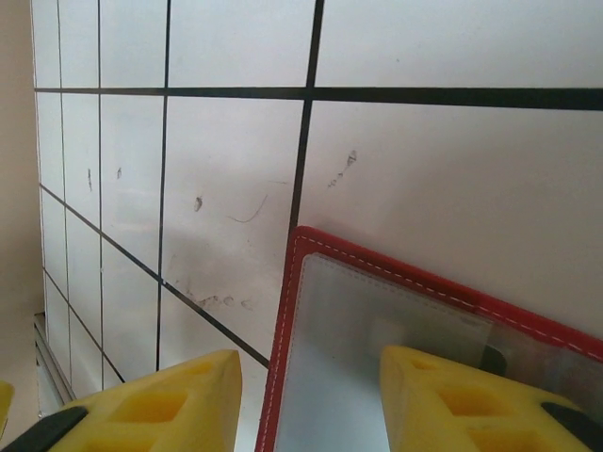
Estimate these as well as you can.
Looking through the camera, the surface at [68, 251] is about 348mm away.
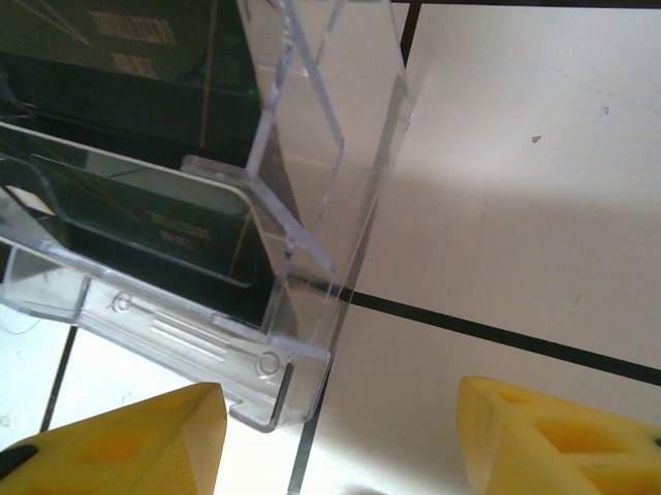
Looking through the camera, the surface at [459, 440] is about 111mm away.
